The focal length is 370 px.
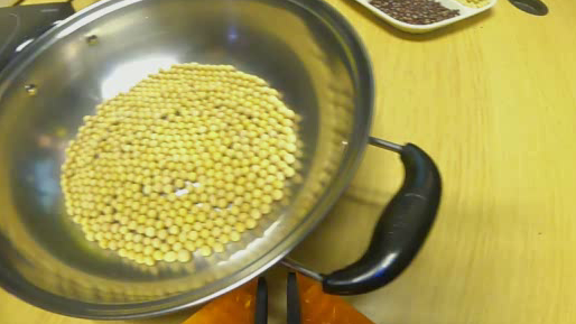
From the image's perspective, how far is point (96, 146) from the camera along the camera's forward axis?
224 mm

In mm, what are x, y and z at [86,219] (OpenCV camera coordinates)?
(-123, 43, 194)

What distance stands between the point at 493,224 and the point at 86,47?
0.317 meters

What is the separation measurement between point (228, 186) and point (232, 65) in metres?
0.106

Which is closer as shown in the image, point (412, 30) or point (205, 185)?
point (205, 185)

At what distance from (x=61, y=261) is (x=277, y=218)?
12.4cm

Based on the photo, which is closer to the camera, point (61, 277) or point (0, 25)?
point (61, 277)

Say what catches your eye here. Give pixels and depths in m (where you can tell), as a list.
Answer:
- pot (21, 169): 0.195 m
- handle (397, 220)
- table (559, 192): 0.193 m

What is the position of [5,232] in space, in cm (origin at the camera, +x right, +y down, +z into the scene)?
(-16.0, 5.1, 15.5)

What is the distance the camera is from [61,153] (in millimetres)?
220

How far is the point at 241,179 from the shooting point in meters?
0.205

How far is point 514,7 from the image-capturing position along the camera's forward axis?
310mm

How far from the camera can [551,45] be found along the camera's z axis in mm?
271

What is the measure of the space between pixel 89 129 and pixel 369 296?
8.74 inches

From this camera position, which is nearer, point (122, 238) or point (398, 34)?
point (122, 238)

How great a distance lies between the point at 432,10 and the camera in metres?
0.298

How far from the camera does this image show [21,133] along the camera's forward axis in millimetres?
205

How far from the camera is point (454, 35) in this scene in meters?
0.290
